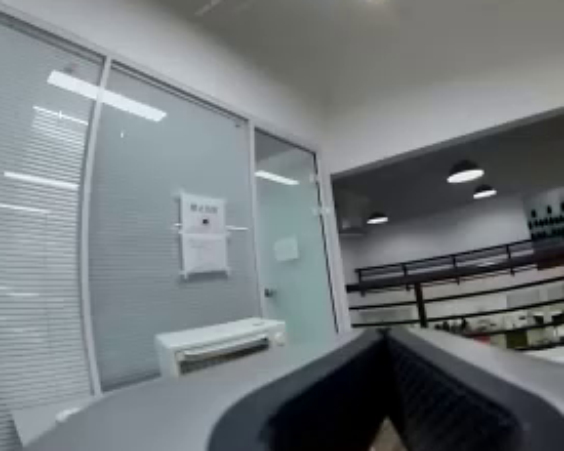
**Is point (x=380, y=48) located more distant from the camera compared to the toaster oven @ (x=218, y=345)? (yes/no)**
yes

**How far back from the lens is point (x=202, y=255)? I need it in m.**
It's about 1.844 m away.

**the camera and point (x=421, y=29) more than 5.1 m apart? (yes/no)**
no

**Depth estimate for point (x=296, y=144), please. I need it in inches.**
Approximately 107.8 in.

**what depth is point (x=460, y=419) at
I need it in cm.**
The depth is 6.4 cm.

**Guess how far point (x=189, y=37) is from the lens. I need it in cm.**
Roughly 191.7 cm from the viewpoint.

